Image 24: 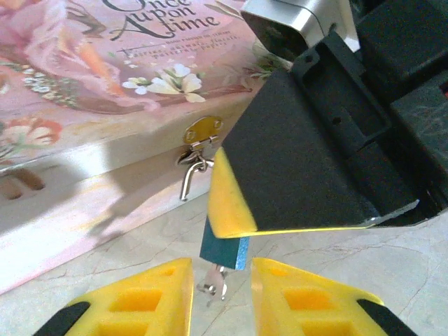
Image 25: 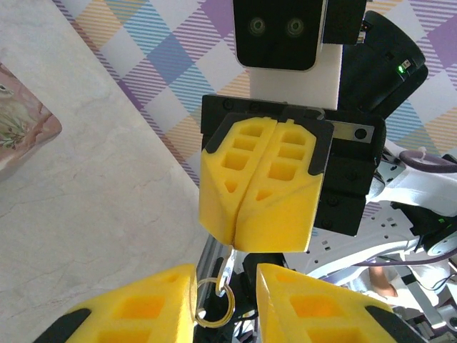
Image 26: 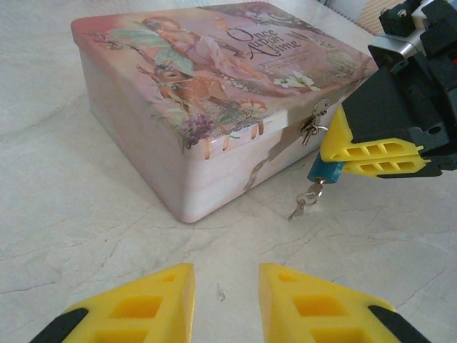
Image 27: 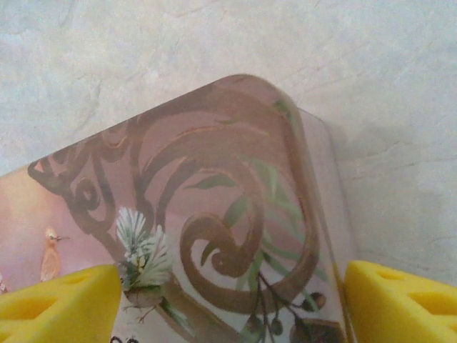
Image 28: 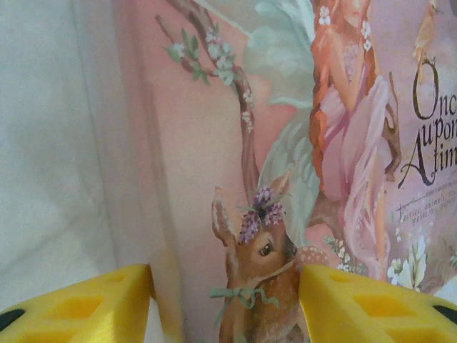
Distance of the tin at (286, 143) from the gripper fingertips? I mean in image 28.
4.8 cm

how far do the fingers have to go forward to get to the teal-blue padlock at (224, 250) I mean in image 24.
2.5 cm

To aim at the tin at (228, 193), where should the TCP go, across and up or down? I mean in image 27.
0.0 cm left, 2.9 cm up

